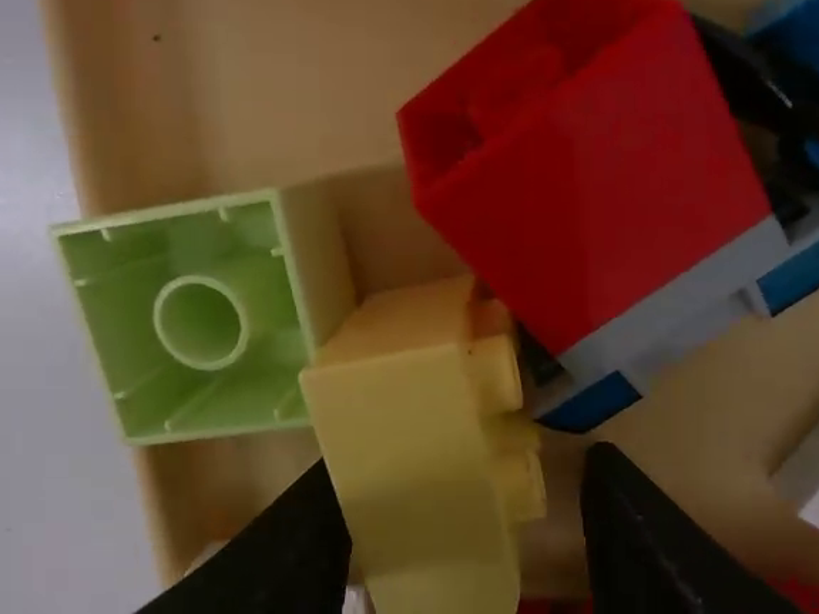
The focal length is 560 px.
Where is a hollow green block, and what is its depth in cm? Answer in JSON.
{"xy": [201, 324], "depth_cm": 8.1}
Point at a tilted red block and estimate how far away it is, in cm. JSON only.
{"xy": [613, 171], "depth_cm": 5.9}
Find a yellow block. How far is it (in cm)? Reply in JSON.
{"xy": [412, 458], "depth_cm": 6.7}
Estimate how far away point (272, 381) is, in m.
0.085
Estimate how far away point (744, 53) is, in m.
0.064
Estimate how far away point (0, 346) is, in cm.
10.6
